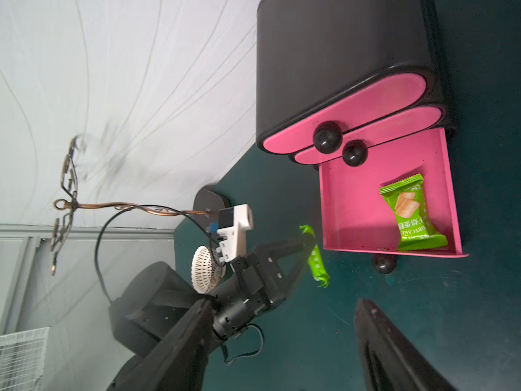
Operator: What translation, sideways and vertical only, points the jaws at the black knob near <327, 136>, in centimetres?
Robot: Right by 4.9 cm; up by 3.4 cm
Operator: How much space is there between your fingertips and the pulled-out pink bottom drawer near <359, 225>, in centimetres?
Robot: 27.4 cm
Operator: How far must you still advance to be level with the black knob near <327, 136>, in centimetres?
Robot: 16.2 cm
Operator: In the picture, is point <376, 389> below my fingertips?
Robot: Yes
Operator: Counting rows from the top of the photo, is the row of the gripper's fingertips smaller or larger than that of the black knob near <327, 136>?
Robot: Larger
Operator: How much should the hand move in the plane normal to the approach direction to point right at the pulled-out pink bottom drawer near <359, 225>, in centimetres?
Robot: Right by 12.5 cm; down by 10.8 cm
